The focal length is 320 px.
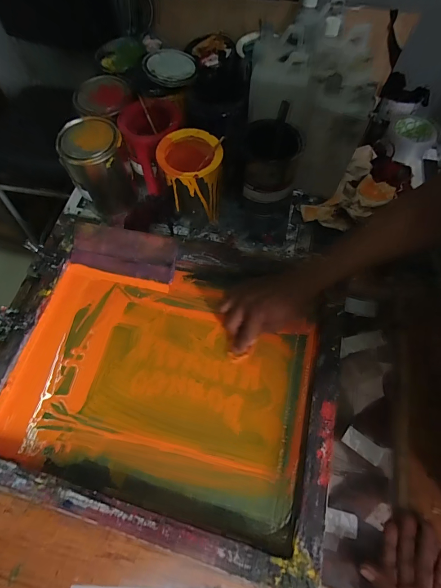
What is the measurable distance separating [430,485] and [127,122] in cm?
76.0

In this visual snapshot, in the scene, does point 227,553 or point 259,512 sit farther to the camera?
point 259,512

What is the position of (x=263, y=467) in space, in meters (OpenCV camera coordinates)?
(0.056, 0.229, 0.431)

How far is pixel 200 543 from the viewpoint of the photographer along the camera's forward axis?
1.251ft

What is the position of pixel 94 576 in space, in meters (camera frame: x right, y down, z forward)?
(-0.162, 0.360, 0.418)

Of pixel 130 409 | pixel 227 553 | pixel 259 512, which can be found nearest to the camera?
pixel 227 553

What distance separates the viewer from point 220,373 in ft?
1.594

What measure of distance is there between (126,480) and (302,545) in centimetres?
23.2

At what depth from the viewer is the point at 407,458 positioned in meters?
0.472

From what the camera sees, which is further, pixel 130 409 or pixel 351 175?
pixel 351 175

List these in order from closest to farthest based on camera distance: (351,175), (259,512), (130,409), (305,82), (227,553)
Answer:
(227,553) → (259,512) → (130,409) → (305,82) → (351,175)

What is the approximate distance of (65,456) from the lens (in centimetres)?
46.0

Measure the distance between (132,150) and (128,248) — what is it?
179 mm

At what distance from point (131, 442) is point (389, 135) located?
79.8 centimetres

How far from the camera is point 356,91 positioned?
1.564 ft

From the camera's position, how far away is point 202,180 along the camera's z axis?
0.510 m

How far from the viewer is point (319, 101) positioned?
486mm

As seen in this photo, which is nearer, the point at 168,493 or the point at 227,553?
the point at 227,553

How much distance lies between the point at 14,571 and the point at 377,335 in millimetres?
620

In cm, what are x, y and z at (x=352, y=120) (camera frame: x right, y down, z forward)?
(20.9, -27.7, 50.0)

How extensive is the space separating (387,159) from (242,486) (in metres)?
0.676

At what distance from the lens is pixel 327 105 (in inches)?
19.42

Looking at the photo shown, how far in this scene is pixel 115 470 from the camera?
1.466ft
